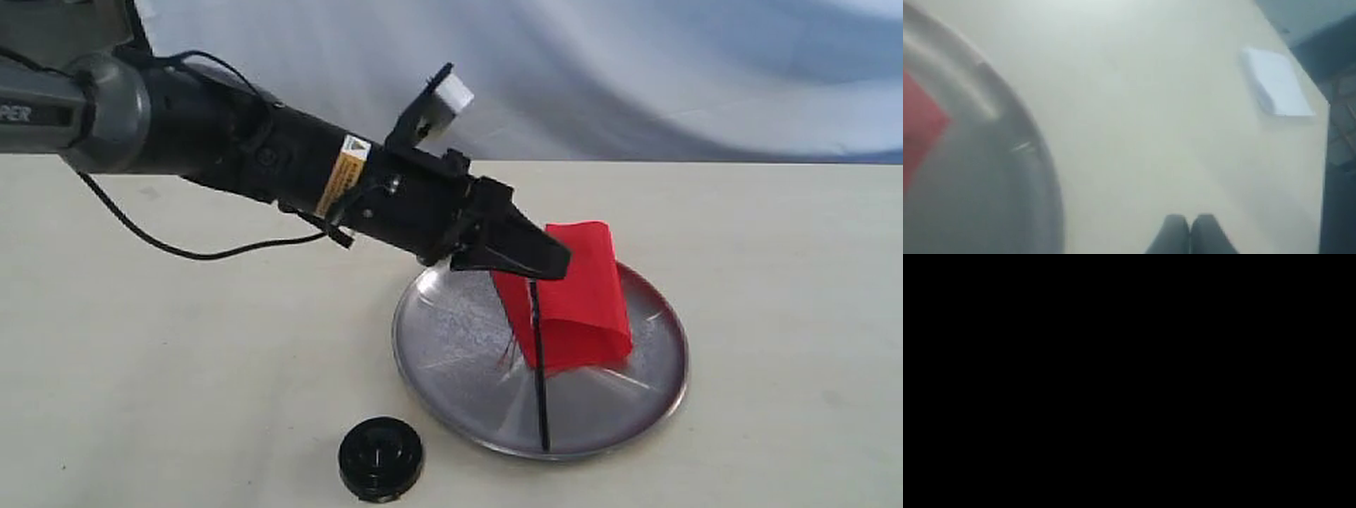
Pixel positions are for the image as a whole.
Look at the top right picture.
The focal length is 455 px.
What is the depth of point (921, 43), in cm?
27.6
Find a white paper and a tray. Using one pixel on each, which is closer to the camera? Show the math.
White paper: pixel (1276, 82), depth ≈ 62.9 cm
Tray: pixel (1000, 212), depth ≈ 27.8 cm
Depths: 27.8 < 62.9
Closer to the camera: tray
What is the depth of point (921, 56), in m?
0.274
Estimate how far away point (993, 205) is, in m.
0.277
